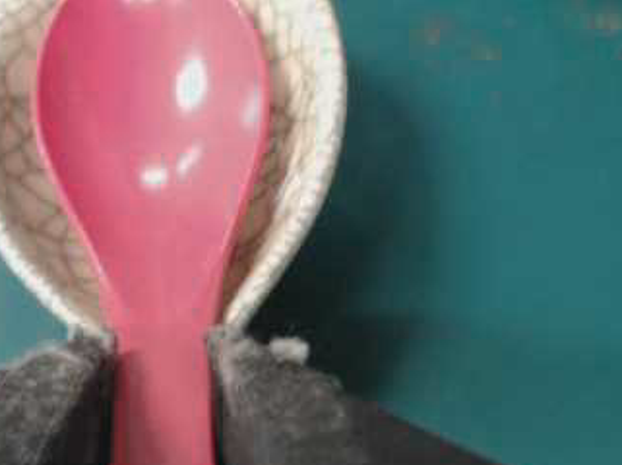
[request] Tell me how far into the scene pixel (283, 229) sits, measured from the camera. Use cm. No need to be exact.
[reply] 19cm
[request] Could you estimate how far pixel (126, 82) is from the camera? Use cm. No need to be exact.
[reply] 21cm
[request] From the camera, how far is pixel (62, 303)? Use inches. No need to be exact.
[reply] 7in
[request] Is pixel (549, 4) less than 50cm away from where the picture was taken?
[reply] Yes
